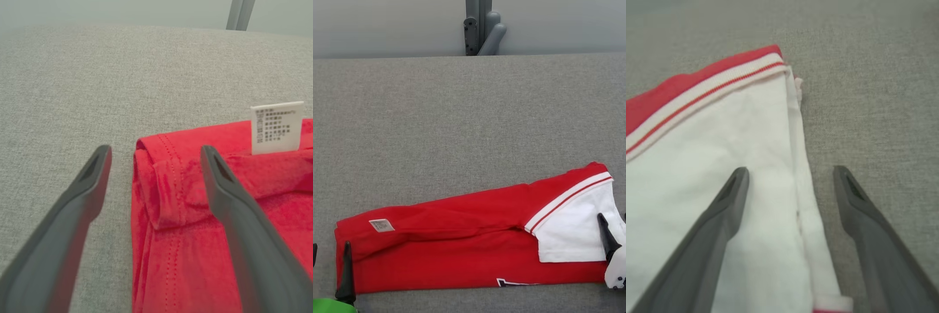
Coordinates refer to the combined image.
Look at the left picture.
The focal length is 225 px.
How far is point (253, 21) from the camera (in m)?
0.703
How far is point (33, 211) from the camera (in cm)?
15.0
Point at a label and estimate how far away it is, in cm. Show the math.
Position in the image: (276, 127)
Endpoints: (251, 130), (302, 125)
Apparent span = √((302 - 251)² + (130 - 125)²) = 51 px
Actual span ≈ 2.7 cm
Depth = focal length · actual span / apparent span = 225 · 2.7 / 51 = 11.9 cm
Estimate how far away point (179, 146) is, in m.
0.150
